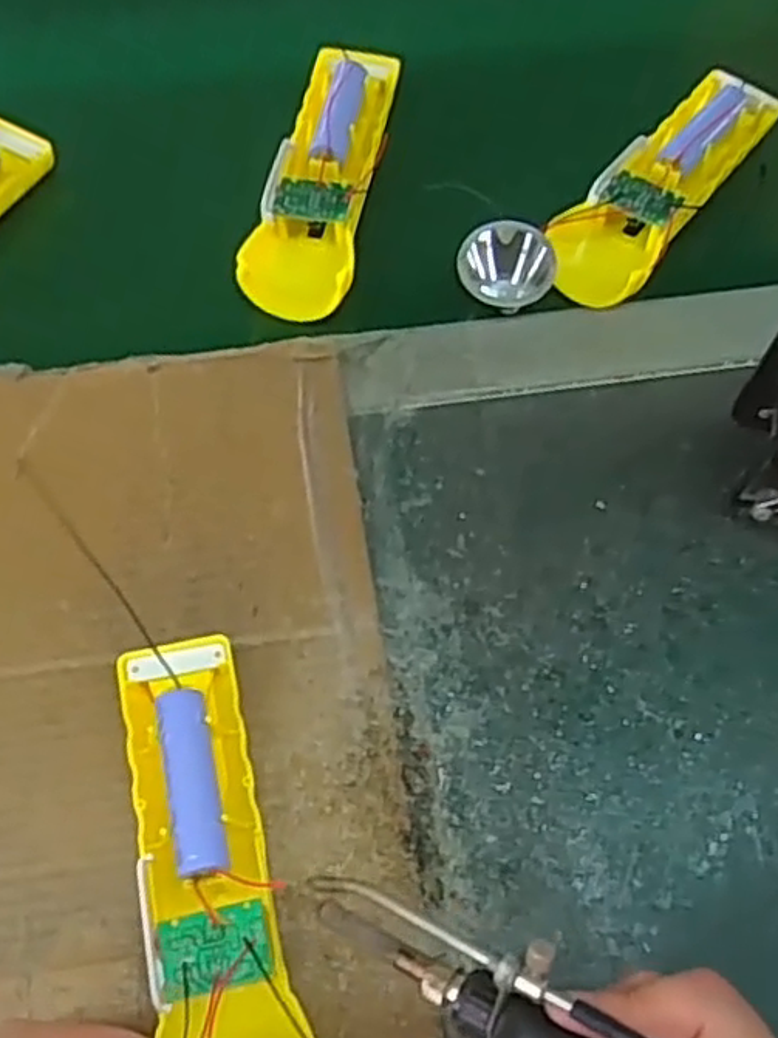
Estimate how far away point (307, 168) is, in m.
0.426
